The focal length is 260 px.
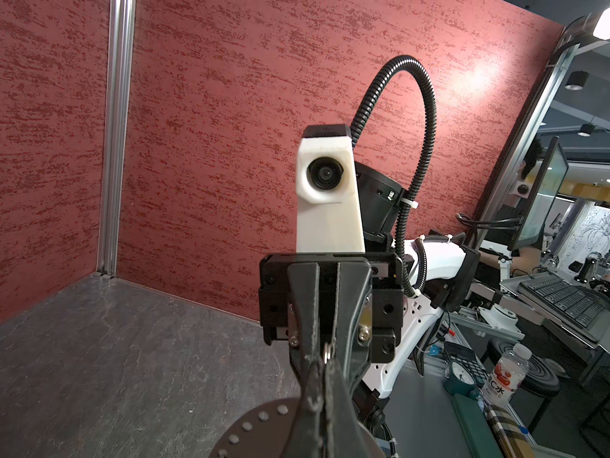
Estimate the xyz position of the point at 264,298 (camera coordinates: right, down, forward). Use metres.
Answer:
(-0.028, 0.045, 0.183)

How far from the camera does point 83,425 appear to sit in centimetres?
46.2

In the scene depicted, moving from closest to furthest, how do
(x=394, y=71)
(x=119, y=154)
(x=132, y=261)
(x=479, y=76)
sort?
1. (x=394, y=71)
2. (x=479, y=76)
3. (x=119, y=154)
4. (x=132, y=261)

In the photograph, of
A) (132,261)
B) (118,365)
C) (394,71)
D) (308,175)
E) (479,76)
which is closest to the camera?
(308,175)

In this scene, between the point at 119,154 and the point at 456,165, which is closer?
the point at 456,165

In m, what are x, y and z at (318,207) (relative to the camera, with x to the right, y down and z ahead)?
(0.010, -0.013, 0.164)

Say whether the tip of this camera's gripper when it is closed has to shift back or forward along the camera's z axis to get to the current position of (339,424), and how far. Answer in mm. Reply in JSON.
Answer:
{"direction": "back", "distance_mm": 29}

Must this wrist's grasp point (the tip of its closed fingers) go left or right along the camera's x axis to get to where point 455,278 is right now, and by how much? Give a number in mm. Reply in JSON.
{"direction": "right", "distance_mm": 253}

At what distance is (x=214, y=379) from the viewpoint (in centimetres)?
59.3

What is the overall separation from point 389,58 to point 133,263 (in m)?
0.922

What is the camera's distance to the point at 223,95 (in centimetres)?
68.2

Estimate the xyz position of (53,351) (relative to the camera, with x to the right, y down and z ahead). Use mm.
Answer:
(-502, 230, 561)

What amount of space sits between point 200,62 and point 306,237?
0.676 meters

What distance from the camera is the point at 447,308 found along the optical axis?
44.6 centimetres

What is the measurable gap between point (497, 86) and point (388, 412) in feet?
2.635

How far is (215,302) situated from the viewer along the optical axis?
2.836ft

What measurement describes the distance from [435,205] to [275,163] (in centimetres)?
46.0

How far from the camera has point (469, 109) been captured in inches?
24.62

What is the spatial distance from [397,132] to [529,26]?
1.200 ft

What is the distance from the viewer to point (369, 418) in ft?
1.504

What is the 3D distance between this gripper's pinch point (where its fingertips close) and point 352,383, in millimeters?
49

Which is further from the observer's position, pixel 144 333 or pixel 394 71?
pixel 144 333

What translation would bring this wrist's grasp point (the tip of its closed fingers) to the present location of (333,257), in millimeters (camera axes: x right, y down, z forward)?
(14, -32, 82)

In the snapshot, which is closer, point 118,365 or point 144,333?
point 118,365

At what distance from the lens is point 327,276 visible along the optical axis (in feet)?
0.559

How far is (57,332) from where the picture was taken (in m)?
0.600

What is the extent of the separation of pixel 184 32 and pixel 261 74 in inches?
8.00
